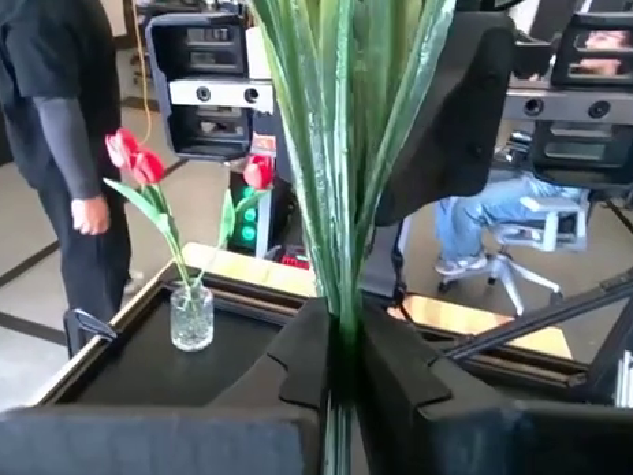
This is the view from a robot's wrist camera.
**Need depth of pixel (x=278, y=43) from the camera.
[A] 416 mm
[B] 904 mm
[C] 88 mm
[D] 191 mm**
[C]

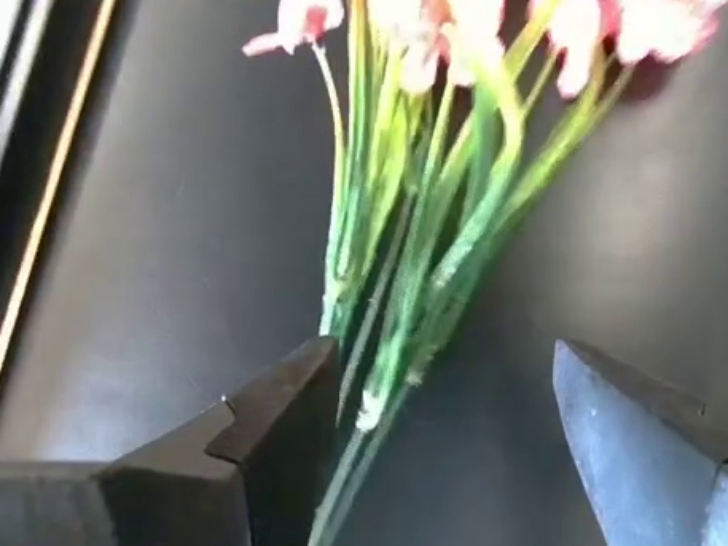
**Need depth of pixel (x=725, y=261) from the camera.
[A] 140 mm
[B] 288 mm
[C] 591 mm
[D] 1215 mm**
[A]

